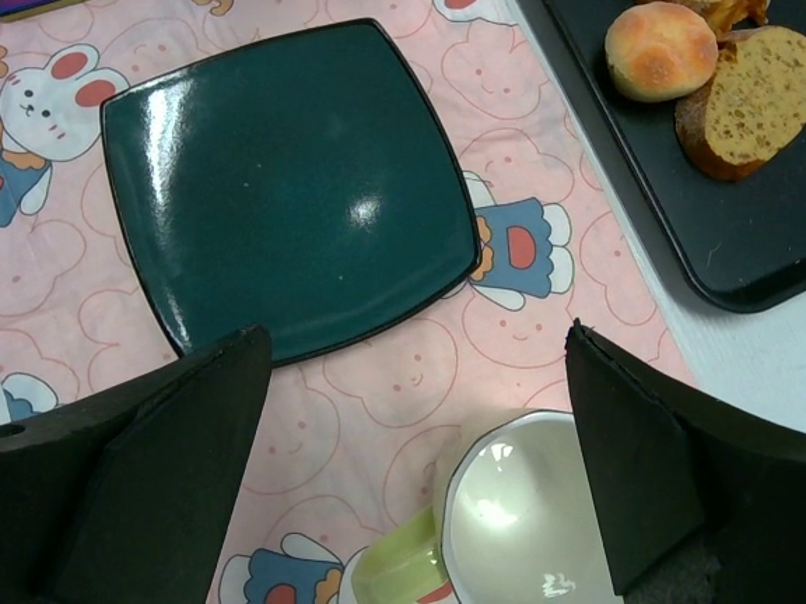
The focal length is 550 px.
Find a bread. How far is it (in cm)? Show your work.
Location: (661, 51)
Opposite edges: (608, 62), (717, 39)
Size in the image = √((717 − 608)² + (62 − 39)²) = 111 px
Real size ≈ 6.7 cm
Depth = focal length × real size / size in the image = 550 × 6.7 / 111 = 33.2 cm
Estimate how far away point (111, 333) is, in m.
0.304
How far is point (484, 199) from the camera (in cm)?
33.7
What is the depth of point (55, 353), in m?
0.299
